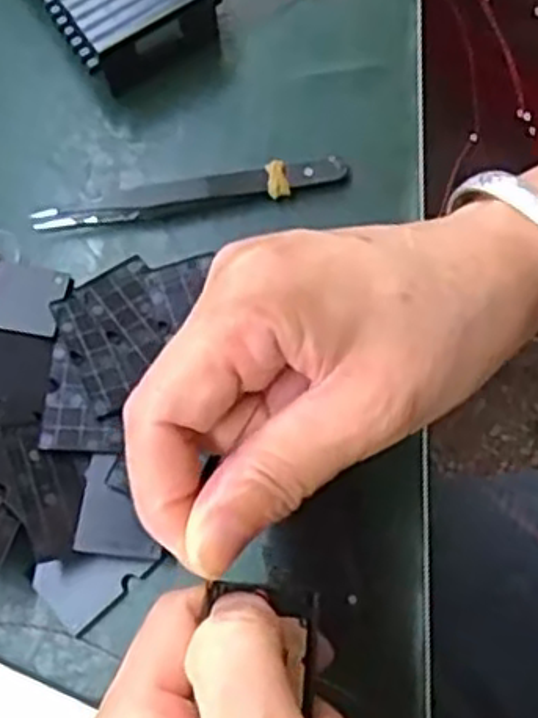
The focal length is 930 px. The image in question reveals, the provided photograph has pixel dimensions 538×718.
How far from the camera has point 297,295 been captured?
0.754 feet

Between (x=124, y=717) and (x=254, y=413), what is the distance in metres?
0.081

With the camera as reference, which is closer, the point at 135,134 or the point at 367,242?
the point at 367,242

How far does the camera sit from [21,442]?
1.026ft

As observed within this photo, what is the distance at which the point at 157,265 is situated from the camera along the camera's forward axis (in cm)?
34.4

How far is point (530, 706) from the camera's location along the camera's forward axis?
436 millimetres

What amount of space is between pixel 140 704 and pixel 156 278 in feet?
0.544

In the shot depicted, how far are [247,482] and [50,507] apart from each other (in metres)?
0.100

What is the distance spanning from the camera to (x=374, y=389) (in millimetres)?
234

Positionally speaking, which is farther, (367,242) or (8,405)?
(8,405)

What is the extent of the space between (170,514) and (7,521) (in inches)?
3.55

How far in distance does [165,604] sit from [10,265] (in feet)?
0.515

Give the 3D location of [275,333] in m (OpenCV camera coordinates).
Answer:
(0.002, -0.006, 0.230)

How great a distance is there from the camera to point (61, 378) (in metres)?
0.325

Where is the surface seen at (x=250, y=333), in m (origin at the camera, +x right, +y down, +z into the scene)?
(-0.005, -0.006, 0.229)

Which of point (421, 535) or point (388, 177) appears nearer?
point (421, 535)

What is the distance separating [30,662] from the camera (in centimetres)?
30.3

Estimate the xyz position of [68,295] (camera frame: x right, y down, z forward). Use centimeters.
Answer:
(-7.3, -2.3, 33.8)

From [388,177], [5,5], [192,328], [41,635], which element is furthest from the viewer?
[5,5]

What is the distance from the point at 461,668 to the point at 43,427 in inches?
9.48

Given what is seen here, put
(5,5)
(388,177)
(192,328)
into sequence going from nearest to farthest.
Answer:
(192,328) < (388,177) < (5,5)

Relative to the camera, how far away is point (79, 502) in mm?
309

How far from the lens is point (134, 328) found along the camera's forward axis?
0.334 m
